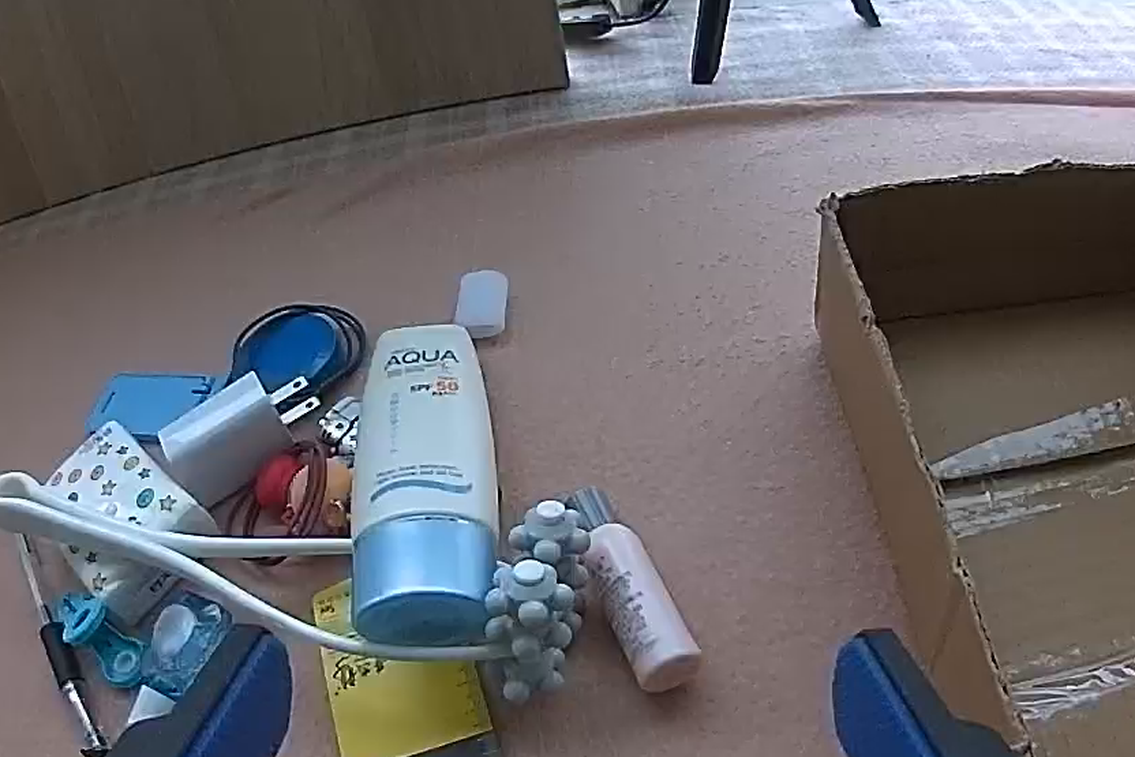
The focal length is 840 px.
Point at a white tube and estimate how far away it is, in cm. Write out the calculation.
Location: (422, 483)
Edge pixels: (354, 484), (497, 484)
Apparent size = 497 - 354 = 143 px
Actual size ≈ 4.5 cm
Depth = focal length · actual size / apparent size = 840 · 4.5 / 143 = 26.4 cm
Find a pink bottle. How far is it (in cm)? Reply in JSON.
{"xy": [644, 606], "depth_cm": 24.1}
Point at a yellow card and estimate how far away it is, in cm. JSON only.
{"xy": [412, 729], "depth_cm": 24.5}
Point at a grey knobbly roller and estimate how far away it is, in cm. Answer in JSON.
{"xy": [538, 599], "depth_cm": 22.0}
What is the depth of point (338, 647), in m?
0.233
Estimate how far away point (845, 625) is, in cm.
24.6
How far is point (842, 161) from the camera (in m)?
0.392
